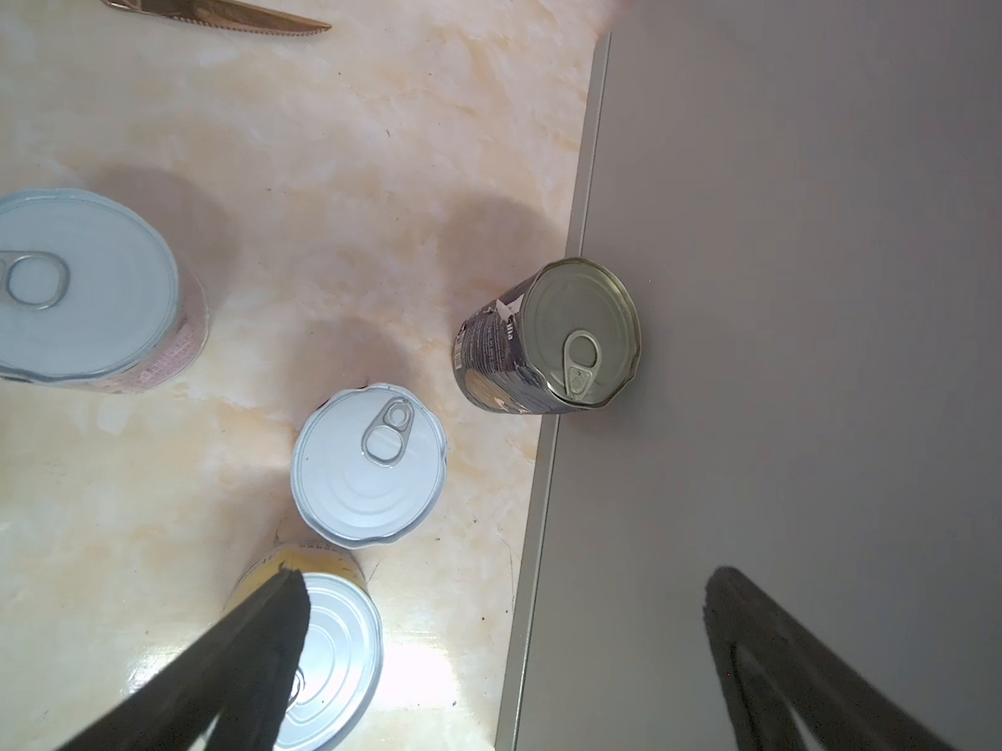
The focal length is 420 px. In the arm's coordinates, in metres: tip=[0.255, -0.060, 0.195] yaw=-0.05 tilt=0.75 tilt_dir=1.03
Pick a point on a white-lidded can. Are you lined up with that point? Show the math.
White-lidded can: at (369, 465)
Where the gripper would land, going straight down: (394, 511)
Error right in the image: about -0.013 m
Error up in the image: about 0.021 m
Image right, in the arm's axes = (cos(yaw), sin(yaw)) = (cos(-0.05), sin(-0.05)) = (0.999, -0.050)
Image up, in the arm's axes = (-sin(yaw), cos(yaw)) = (0.050, 0.999)
Move = error right * image right + error up * image up = -0.013 * (0.999, -0.050) + 0.021 * (0.050, 0.999) = (-0.012, 0.022) m
Target = tip + move = (0.255, -0.060) + (-0.012, 0.022) = (0.243, -0.038) m
Distance to move = sqrt((-0.012)^2 + 0.022^2) = 0.025 m
Lined up (within 0.02 m)? 0.025 >= 0.02, so no
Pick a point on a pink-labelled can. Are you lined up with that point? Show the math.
Pink-labelled can: at (64, 286)
Where the gripper would land, going straight down: (394, 511)
Error right in the image: about -0.134 m
Error up in the image: about 0.088 m
Image right, in the arm's axes = (cos(yaw), sin(yaw)) = (cos(-0.05), sin(-0.05)) = (0.999, -0.050)
Image up, in the arm's axes = (-sin(yaw), cos(yaw)) = (0.050, 0.999)
Move = error right * image right + error up * image up = -0.134 * (0.999, -0.050) + 0.088 * (0.050, 0.999) = (-0.129, 0.095) m
Target = tip + move = (0.255, -0.060) + (-0.129, 0.095) = (0.126, 0.035) m
Distance to move = sqrt((-0.129)^2 + 0.095^2) = 0.160 m
Lined up (within 0.02 m)? 0.160 >= 0.02, so no
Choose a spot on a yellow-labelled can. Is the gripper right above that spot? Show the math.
Yellow-labelled can: at (343, 649)
Where the gripper would land, going straight down: (394, 511)
Error right in the image: about -0.021 m
Error up in the image: about -0.055 m
Image right, in the arm's axes = (cos(yaw), sin(yaw)) = (cos(-0.05), sin(-0.05)) = (0.999, -0.050)
Image up, in the arm's axes = (-sin(yaw), cos(yaw)) = (0.050, 0.999)
Move = error right * image right + error up * image up = -0.021 * (0.999, -0.050) + (-0.055) * (0.050, 0.999) = (-0.024, -0.054) m
Target = tip + move = (0.255, -0.060) + (-0.024, -0.054) = (0.231, -0.114) m
Distance to move = sqrt((-0.024)^2 + (-0.054)^2) = 0.059 m
Lined up (within 0.02 m)? 0.059 >= 0.02, so no
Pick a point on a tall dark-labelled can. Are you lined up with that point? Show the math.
Tall dark-labelled can: at (544, 338)
Where the gripper would land, going straight down: (394, 511)
Error right in the image: about 0.062 m
Error up in the image: about 0.078 m
Image right, in the arm's axes = (cos(yaw), sin(yaw)) = (cos(-0.05), sin(-0.05)) = (0.999, -0.050)
Image up, in the arm's axes = (-sin(yaw), cos(yaw)) = (0.050, 0.999)
Move = error right * image right + error up * image up = 0.062 * (0.999, -0.050) + 0.078 * (0.050, 0.999) = (0.066, 0.075) m
Target = tip + move = (0.255, -0.060) + (0.066, 0.075) = (0.321, 0.015) m
Distance to move = sqrt(0.066^2 + 0.075^2) = 0.100 m
Lined up (within 0.02 m)? 0.100 >= 0.02, so no
